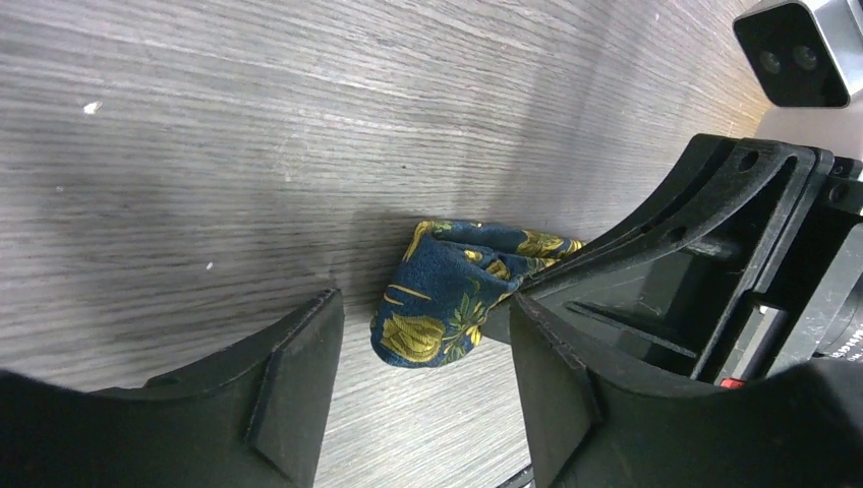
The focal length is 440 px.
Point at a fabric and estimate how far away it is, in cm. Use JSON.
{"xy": [468, 261], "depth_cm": 15.6}
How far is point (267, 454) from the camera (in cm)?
8.0
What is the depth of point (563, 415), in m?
0.09
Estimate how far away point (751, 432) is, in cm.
4.1
